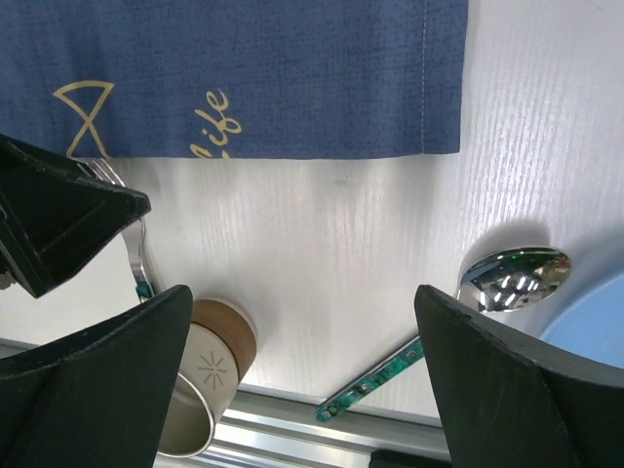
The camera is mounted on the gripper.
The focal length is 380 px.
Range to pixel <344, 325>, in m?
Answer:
0.271 m.
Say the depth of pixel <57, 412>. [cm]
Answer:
6.8 cm.
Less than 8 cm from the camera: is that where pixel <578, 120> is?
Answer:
No.
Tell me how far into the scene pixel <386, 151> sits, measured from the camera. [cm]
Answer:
21.6 cm.
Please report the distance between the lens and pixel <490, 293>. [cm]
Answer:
21.8 cm.
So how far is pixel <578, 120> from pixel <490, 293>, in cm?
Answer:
10.1 cm.
